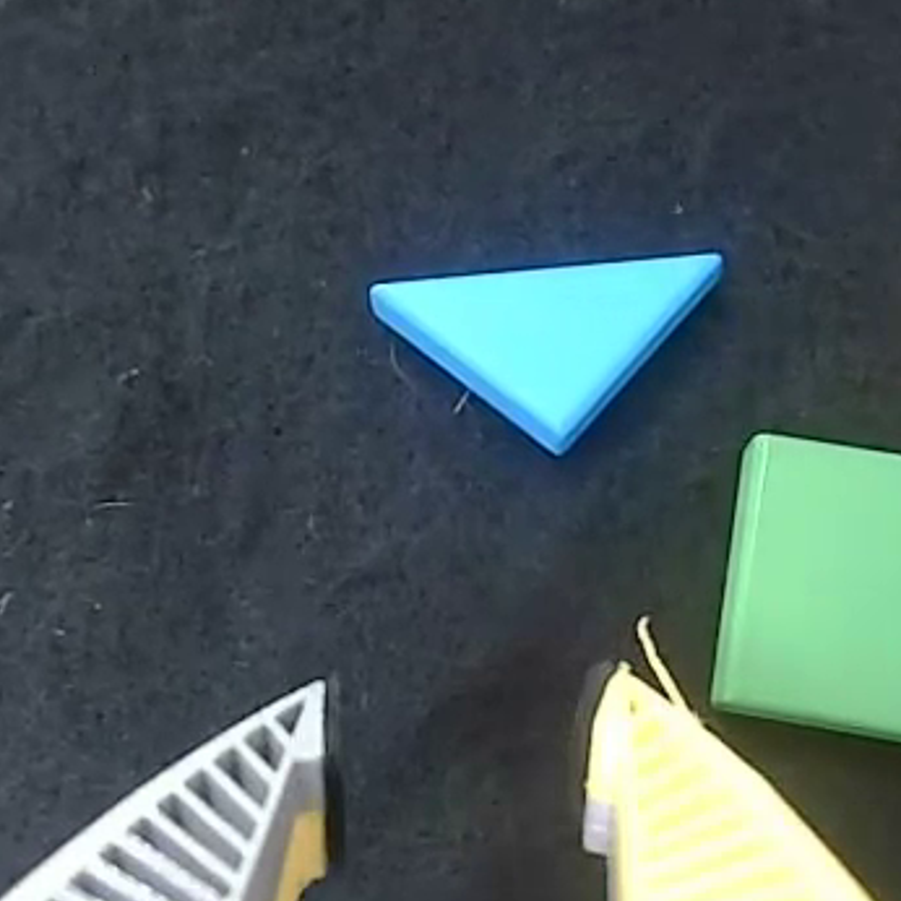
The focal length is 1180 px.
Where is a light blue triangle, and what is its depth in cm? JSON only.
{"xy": [558, 332], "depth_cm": 15.9}
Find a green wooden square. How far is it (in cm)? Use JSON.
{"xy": [873, 589], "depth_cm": 14.5}
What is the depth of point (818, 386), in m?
0.16
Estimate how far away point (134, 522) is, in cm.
16.6
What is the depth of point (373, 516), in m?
0.16
